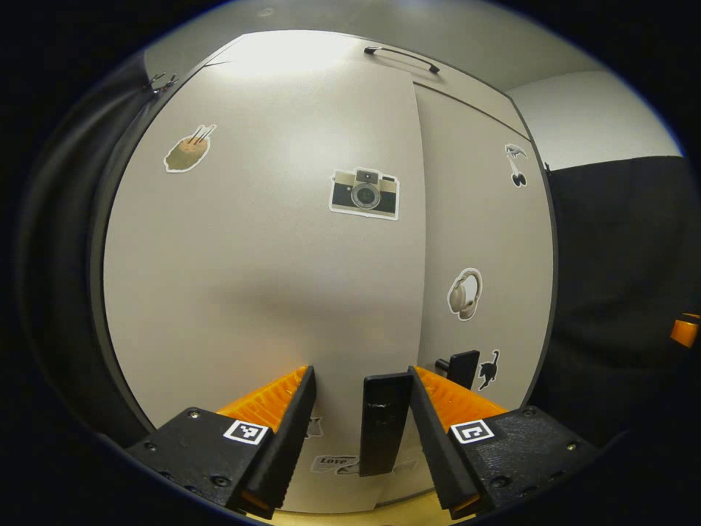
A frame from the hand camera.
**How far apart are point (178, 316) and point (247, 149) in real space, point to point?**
13.9 cm

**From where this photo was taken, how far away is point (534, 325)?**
23.1 cm

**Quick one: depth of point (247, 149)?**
13.9 cm

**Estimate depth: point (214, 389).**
12.3 cm

